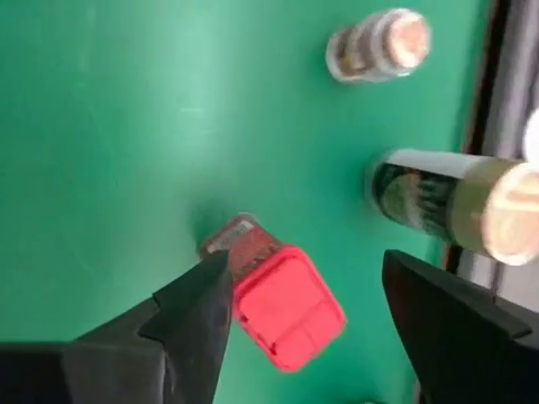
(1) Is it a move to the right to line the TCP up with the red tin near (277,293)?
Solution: No
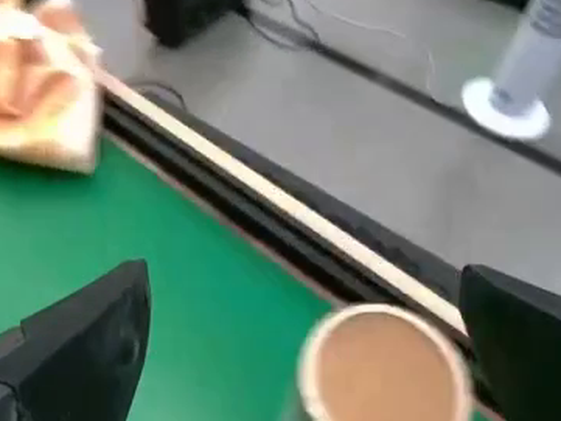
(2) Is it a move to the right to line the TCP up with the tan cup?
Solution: Yes
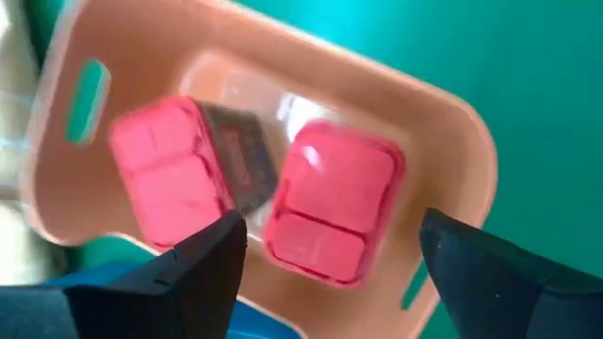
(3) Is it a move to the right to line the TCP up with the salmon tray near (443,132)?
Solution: Yes
